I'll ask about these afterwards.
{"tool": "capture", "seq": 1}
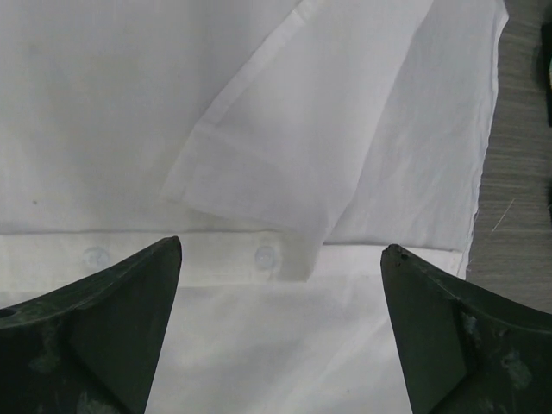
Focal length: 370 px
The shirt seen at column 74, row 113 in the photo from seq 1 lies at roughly 0.17 m from the camera.
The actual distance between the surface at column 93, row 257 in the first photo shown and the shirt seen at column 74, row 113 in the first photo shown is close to 0.07 m.
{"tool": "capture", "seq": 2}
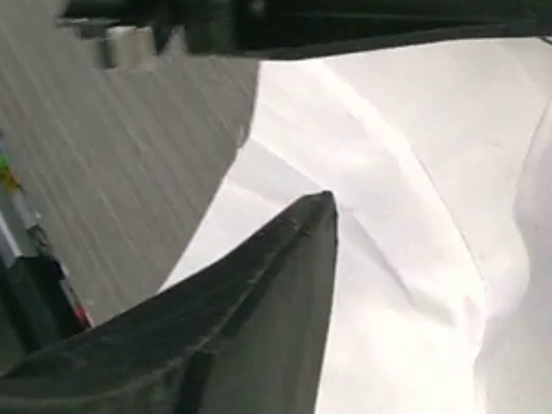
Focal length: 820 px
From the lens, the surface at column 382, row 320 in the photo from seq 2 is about 0.26 m away.
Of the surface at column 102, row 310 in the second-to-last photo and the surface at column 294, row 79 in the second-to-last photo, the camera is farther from the surface at column 294, row 79 in the second-to-last photo.
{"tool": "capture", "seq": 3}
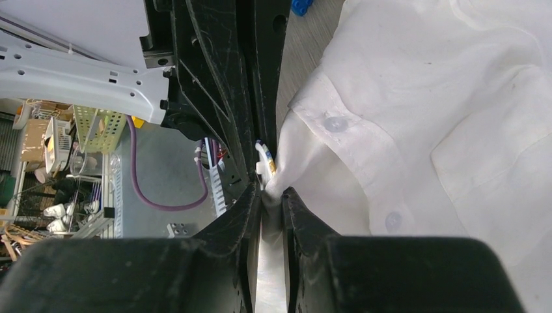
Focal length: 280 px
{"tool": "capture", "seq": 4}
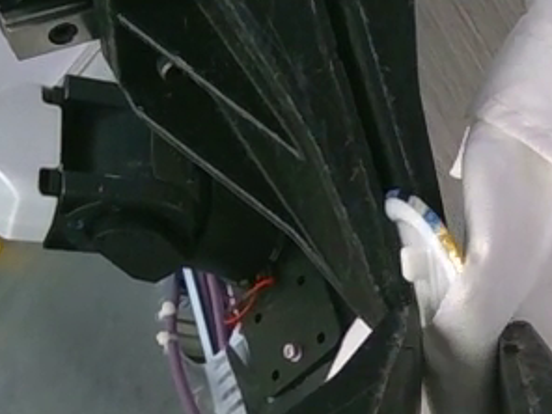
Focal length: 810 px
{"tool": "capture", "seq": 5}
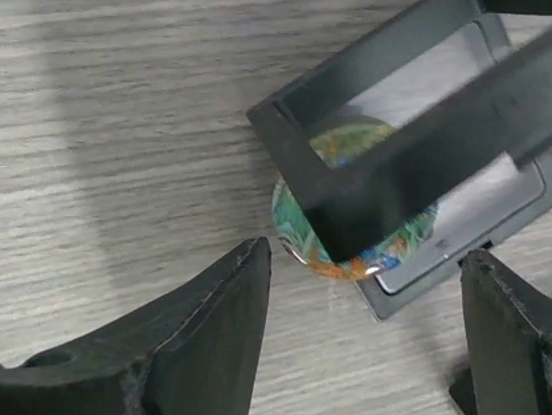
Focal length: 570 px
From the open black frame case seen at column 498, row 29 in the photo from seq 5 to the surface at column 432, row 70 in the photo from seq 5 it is 0.02 m.
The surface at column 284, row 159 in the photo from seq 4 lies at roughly 0.16 m from the camera.
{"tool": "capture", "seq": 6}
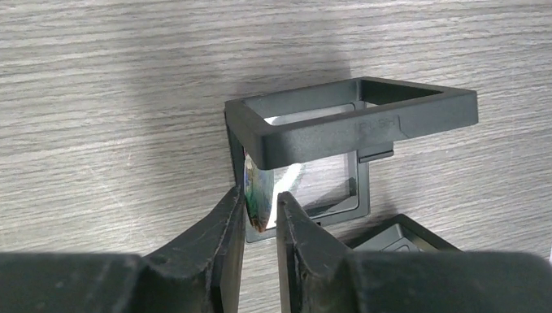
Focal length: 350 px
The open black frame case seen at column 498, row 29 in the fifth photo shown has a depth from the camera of 0.15 m.
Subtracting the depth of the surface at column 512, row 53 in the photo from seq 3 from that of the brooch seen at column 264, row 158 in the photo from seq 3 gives -0.11 m.
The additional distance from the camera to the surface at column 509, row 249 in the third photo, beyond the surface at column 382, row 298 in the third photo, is 0.21 m.
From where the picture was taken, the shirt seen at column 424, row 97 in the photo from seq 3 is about 0.25 m away.
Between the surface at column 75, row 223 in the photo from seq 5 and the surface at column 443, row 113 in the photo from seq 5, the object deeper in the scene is the surface at column 75, row 223 in the photo from seq 5.
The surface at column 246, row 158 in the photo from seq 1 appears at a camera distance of 0.20 m.
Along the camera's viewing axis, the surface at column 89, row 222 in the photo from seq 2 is 0.37 m out.
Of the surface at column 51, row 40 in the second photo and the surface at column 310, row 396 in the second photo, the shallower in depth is the surface at column 310, row 396 in the second photo.
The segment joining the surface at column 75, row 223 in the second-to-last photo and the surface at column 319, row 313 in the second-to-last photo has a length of 0.07 m.
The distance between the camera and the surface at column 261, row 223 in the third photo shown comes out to 0.13 m.
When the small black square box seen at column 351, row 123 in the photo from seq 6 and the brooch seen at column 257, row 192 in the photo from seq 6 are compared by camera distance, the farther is the brooch.
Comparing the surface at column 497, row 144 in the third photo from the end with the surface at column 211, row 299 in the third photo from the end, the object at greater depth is the surface at column 211, row 299 in the third photo from the end.
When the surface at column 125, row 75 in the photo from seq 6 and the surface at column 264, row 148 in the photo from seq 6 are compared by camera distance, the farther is the surface at column 125, row 75 in the photo from seq 6.
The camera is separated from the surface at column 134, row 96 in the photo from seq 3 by 0.36 m.
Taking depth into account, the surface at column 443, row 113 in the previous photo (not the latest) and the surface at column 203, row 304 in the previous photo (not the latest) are 0.05 m apart.
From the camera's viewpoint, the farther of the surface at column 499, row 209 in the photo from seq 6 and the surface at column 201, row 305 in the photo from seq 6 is the surface at column 499, row 209 in the photo from seq 6.
